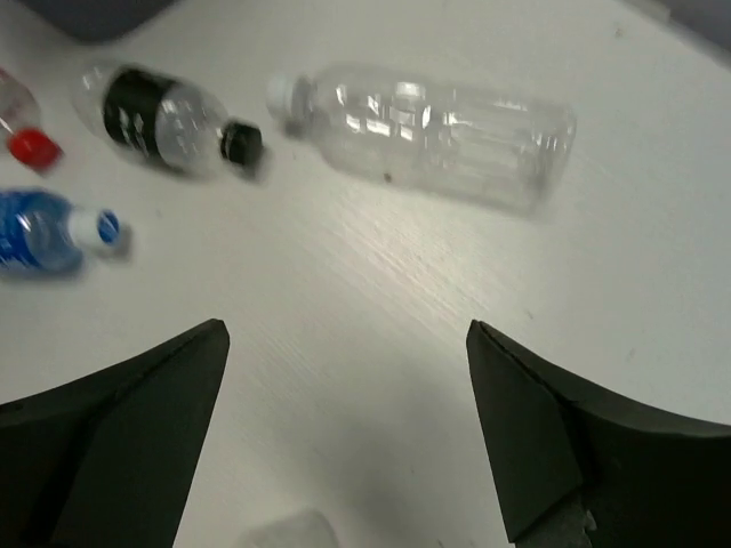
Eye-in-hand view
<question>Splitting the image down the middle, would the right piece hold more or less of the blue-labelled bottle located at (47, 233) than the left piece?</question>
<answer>Less</answer>
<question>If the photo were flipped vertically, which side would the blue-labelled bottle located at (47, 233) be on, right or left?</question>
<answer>Left</answer>
